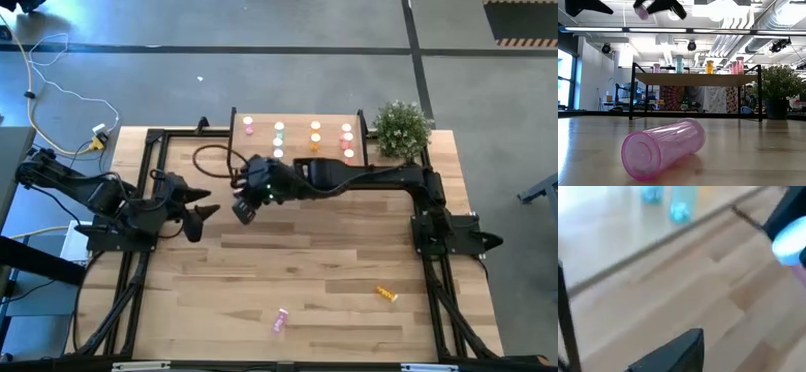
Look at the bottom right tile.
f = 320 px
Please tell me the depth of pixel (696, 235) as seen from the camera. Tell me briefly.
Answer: Looks like 555 mm.
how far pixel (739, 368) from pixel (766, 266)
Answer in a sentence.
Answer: That's roughly 202 mm.
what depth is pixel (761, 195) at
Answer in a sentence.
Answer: It's roughly 675 mm from the lens.
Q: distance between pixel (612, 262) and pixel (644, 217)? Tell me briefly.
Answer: Approximately 69 mm.
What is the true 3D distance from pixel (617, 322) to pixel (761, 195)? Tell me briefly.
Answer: Around 425 mm, point to point.
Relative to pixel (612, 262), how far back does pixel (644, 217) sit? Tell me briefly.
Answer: About 46 mm.
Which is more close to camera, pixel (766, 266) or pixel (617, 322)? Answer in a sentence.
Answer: Pretty sure it's pixel (617, 322).
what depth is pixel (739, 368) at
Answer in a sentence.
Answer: It's about 394 mm away.
